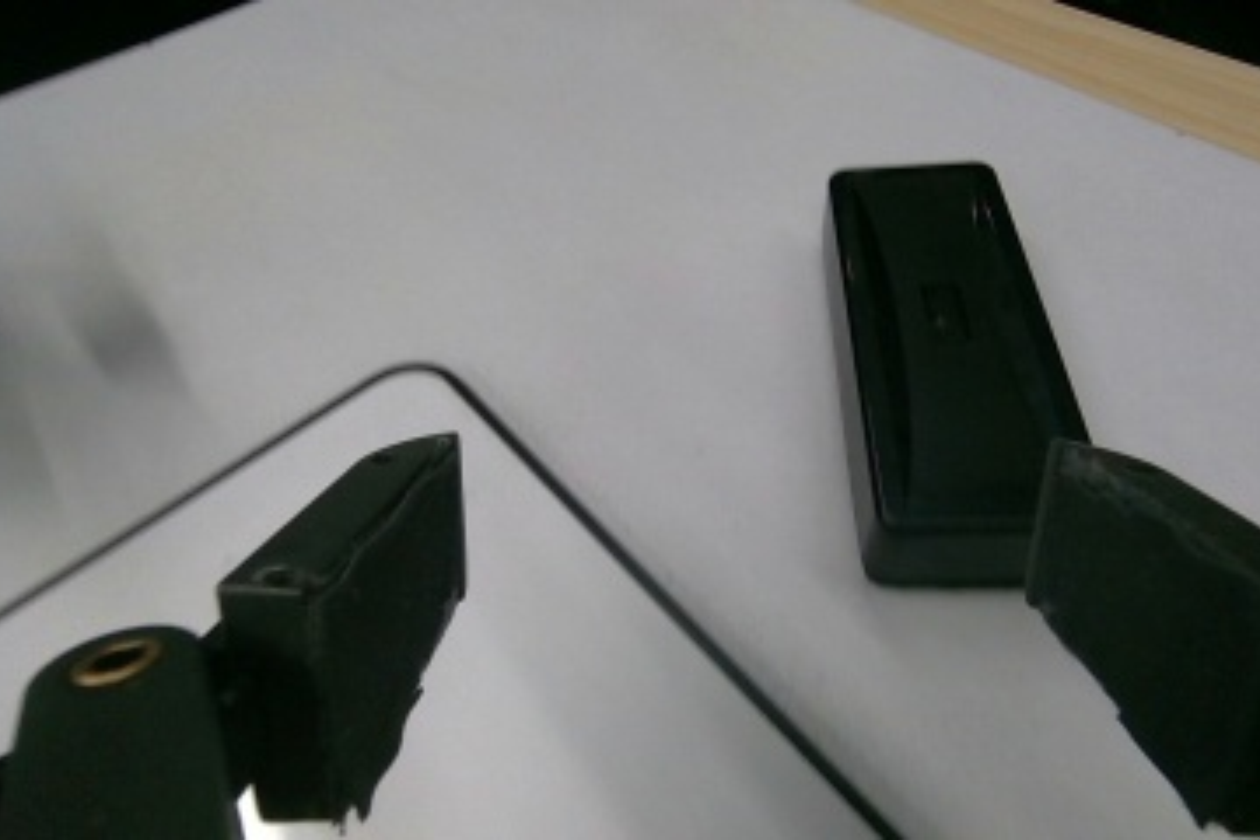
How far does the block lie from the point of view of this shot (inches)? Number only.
7.2
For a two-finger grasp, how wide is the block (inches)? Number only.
2.0
